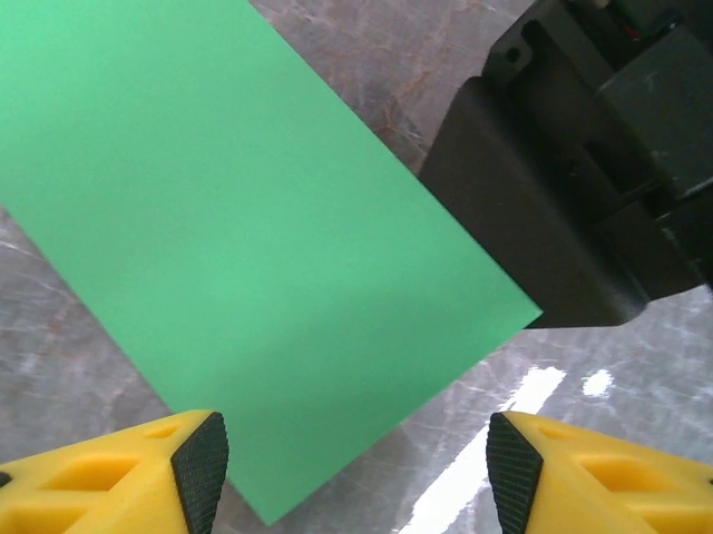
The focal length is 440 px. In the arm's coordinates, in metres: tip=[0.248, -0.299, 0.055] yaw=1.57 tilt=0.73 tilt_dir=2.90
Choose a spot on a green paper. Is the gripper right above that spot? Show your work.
Green paper: at (281, 278)
Spot straight below the gripper: (346, 424)
Offset right in the picture: about -0.017 m
Offset up in the picture: about 0.036 m
Picture right, in the arm's axes = (cos(yaw), sin(yaw)) = (cos(1.57), sin(1.57)) = (0.001, 1.000)
Picture up, in the arm's axes = (-sin(yaw), cos(yaw)) = (-1.000, 0.001)
Move = offset right * picture right + offset up * picture up = -0.017 * (0.001, 1.000) + 0.036 * (-1.000, 0.001) = (-0.036, -0.017) m
Target = tip + move = (0.248, -0.299) + (-0.036, -0.017) = (0.212, -0.316) m
Distance to move = sqrt((-0.036)^2 + (-0.017)^2) = 0.040 m
Lined up (within 0.02 m)? 0.040 >= 0.02, so no
